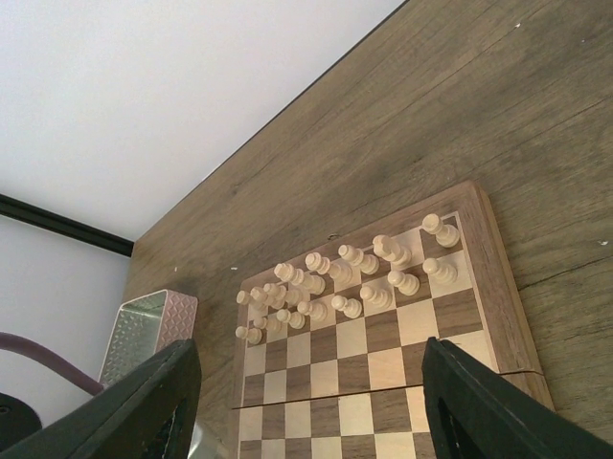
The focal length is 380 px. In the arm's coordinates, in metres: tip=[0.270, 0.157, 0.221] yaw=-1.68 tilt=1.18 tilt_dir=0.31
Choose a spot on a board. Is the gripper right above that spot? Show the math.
Board: at (330, 387)
Where the gripper would land: (554, 423)
Error right in the picture ≈ -0.148 m
Error up in the picture ≈ 0.033 m
Picture right, in the arm's axes = (cos(yaw), sin(yaw)) = (cos(-1.68), sin(-1.68)) = (-0.109, -0.994)
Picture up, in the arm's axes = (-sin(yaw), cos(yaw)) = (0.994, -0.109)
Move = error right × picture right + error up × picture up = -0.148 × (-0.109, -0.994) + 0.033 × (0.994, -0.109) = (0.049, 0.144) m
New position = tip + move = (0.270, 0.157) + (0.049, 0.144) = (0.319, 0.301) m
Length of the move = √(0.049² + 0.144²) = 0.152 m
Lined up (within 0.02 m)? 0.152 ≥ 0.02, so no
